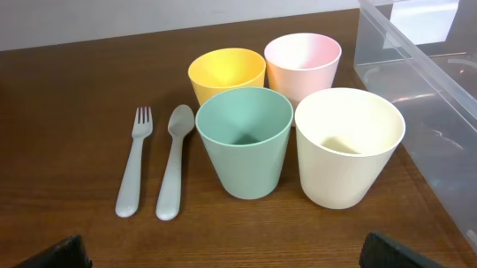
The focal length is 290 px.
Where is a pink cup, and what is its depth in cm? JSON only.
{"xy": [302, 55], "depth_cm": 32.1}
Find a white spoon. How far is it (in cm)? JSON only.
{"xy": [180, 124], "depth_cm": 35.2}
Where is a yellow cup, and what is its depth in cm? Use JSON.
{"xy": [225, 69], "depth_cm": 31.9}
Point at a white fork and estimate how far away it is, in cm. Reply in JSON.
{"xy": [127, 198], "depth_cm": 28.5}
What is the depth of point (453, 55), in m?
0.39
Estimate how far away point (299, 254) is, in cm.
23.1
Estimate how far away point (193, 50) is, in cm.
50.8
